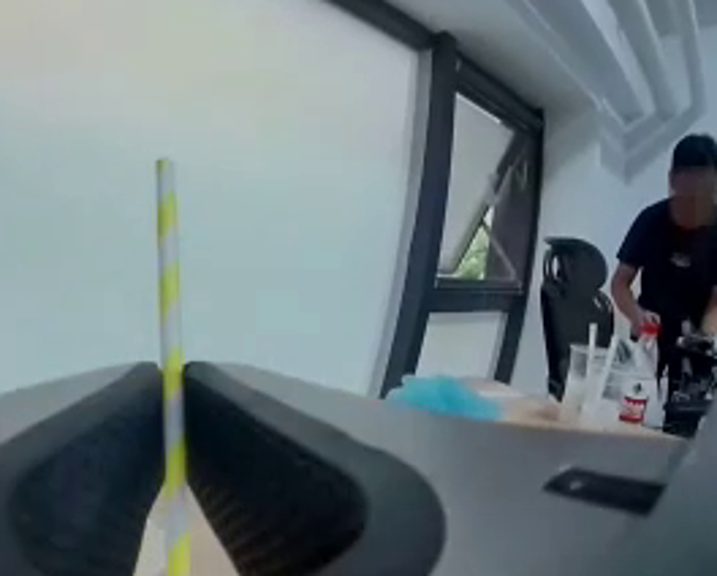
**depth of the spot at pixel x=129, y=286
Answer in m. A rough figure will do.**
Depth: 0.77 metres.

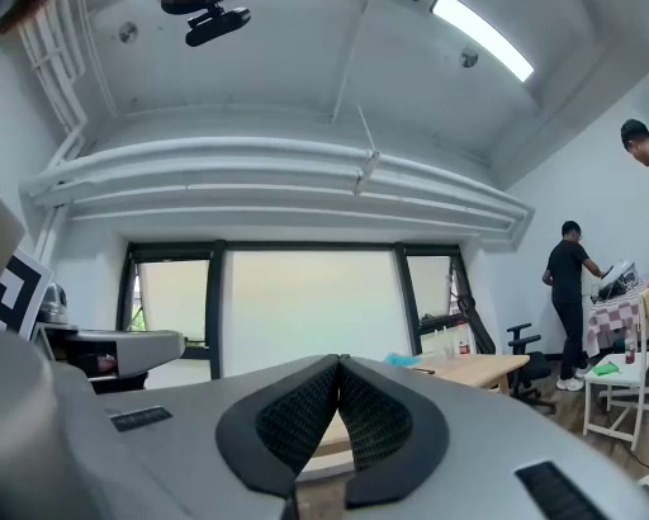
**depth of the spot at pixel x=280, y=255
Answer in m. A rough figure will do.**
Depth: 1.63 metres.

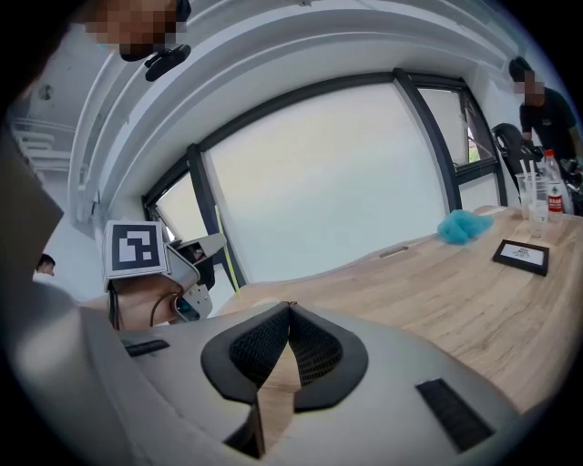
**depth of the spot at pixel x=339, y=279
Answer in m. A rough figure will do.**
Depth: 0.40 metres.

